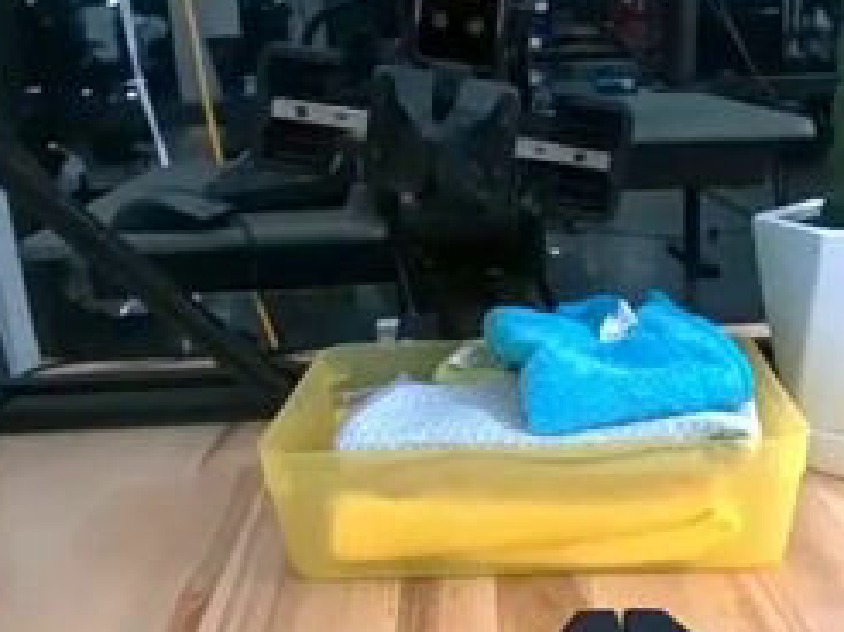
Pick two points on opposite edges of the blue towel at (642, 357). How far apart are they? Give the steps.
Actual size: about 10.6 cm
Edge pixels: (519, 372), (738, 347)
Size in pixels = sqrt((738 - 519)^2 + (372 - 347)^2) = 220 px
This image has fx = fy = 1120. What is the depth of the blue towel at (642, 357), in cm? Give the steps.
Depth = focal length * actual size / size in pixels = 1120 * 10.6 / 220 = 54.0 cm
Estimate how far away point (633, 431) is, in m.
0.519
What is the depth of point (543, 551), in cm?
52.4
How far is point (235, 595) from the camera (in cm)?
51.0
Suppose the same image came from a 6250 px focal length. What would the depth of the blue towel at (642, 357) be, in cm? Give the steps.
Depth = focal length * actual size / size in pixels = 6250 * 10.6 / 220 = 301.1 cm
